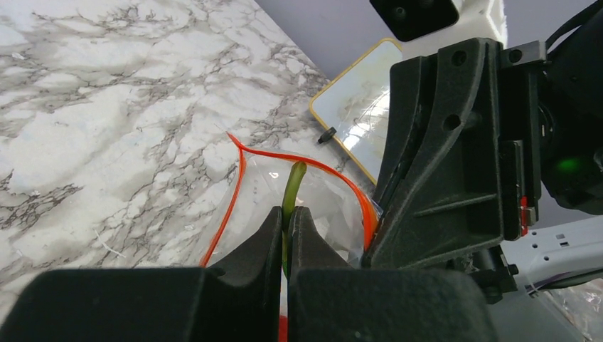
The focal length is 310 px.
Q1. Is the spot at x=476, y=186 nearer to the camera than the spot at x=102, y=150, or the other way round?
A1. spot at x=476, y=186

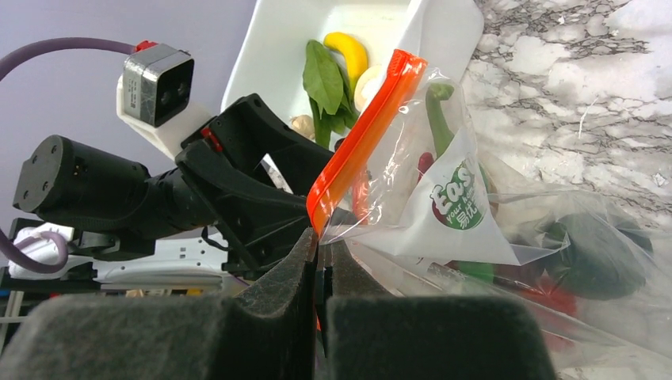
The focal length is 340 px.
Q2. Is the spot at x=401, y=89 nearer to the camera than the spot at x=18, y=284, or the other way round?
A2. spot at x=401, y=89

